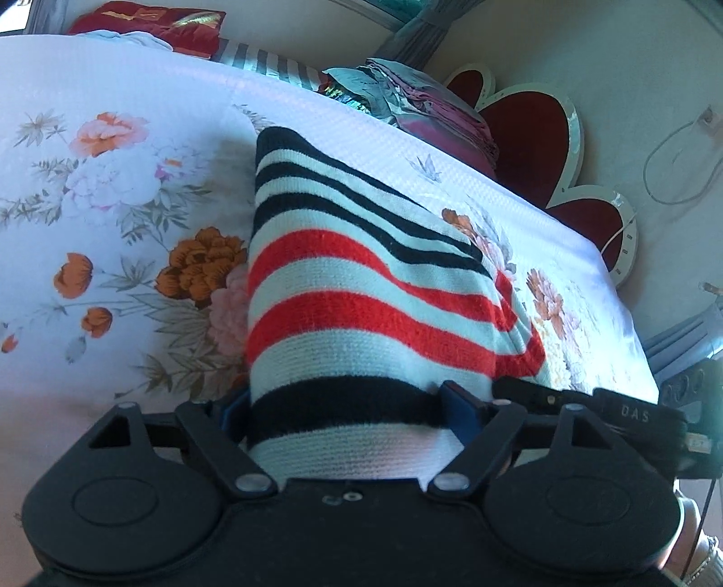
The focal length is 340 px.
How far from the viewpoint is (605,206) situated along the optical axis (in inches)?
33.48

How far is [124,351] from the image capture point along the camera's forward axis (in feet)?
0.391

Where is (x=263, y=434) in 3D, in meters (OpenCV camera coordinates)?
(-0.030, 0.042, 0.102)

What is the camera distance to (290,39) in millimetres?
1223

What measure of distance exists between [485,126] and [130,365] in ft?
4.100

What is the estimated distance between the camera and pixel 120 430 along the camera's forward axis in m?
0.074

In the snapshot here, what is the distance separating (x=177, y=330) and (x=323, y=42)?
1747mm

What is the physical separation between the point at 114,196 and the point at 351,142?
25.1cm

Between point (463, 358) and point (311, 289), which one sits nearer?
point (311, 289)

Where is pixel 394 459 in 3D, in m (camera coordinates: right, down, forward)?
(0.013, 0.050, 0.101)

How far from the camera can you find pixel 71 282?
0.118m

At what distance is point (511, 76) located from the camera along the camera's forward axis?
127.4 cm

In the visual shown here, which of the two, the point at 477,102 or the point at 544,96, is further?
the point at 477,102

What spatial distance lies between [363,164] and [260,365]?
26.6 cm

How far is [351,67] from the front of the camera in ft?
4.682

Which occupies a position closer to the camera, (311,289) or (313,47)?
(311,289)

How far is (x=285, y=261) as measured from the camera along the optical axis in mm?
136

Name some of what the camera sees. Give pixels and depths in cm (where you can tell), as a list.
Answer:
- floral bed sheet [113,203]: 14.9 cm
- red cushion [153,27]
- red scalloped headboard [533,144]: 110.8 cm
